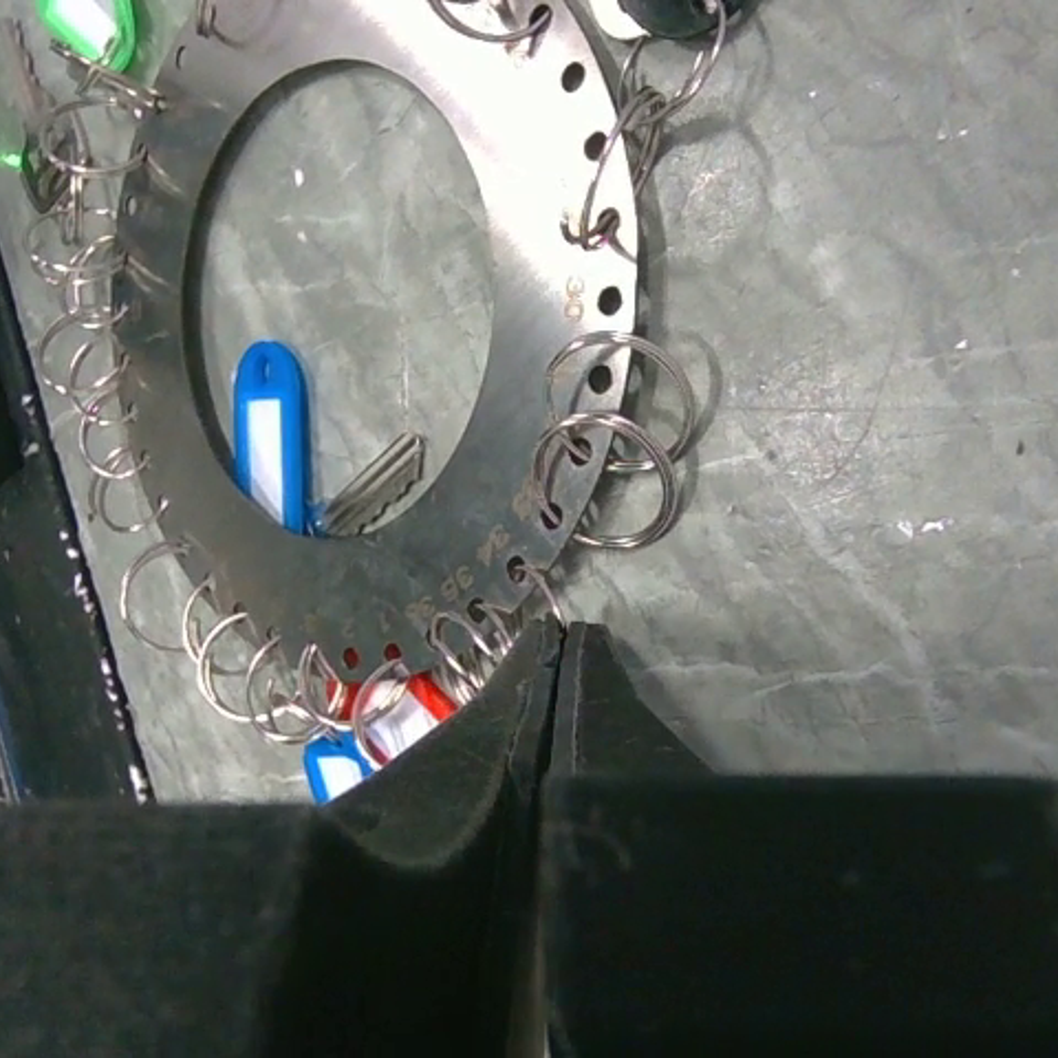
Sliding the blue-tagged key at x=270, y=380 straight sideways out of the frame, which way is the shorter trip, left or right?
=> left
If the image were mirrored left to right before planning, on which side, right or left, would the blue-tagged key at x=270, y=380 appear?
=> right
